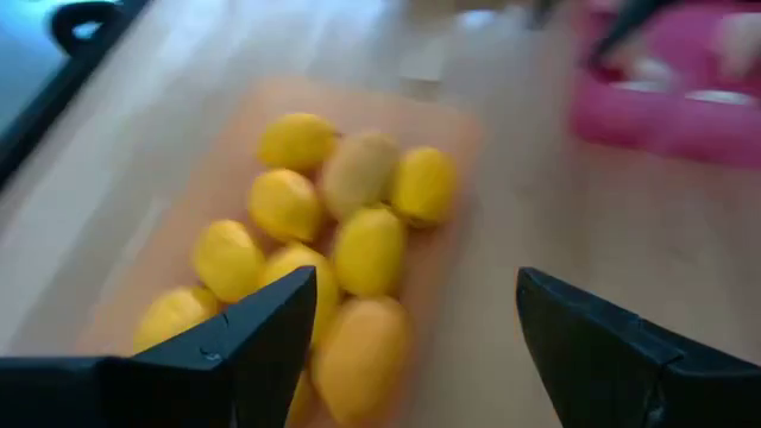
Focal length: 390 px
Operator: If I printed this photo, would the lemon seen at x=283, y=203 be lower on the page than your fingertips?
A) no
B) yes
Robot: A
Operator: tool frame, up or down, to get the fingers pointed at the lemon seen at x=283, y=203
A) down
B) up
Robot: A
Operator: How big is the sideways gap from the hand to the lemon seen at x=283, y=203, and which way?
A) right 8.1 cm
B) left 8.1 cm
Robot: B
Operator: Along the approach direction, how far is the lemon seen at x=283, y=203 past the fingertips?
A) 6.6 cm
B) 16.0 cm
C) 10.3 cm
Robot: B
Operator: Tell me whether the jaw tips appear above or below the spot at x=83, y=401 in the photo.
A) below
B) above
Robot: B
